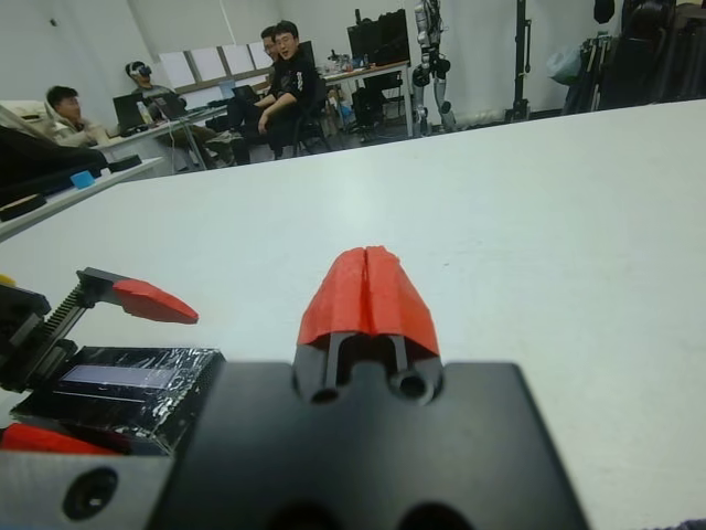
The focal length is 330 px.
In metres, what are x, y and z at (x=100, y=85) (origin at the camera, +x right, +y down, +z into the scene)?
(-2.389, -1.821, 2.927)

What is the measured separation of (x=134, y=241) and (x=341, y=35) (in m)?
3.678

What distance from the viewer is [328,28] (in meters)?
3.247

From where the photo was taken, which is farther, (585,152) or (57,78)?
(57,78)

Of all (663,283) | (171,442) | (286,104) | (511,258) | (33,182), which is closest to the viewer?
(171,442)

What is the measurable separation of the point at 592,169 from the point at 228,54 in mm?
4558

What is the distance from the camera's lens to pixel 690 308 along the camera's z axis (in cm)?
17.3

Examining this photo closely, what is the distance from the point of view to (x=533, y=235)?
0.265 meters

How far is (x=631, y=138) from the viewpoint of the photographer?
0.410m

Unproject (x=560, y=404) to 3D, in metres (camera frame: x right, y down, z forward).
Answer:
(0.087, 0.052, 0.144)

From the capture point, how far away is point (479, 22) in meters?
2.601

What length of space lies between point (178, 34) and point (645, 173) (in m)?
4.613

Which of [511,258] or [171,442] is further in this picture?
[511,258]

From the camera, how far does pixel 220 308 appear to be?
27.0cm

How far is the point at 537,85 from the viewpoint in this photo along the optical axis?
2.690 metres

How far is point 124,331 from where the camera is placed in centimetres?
26.9

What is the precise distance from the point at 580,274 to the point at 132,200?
2.687ft

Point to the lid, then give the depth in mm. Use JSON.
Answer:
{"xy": [122, 382], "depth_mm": 179}
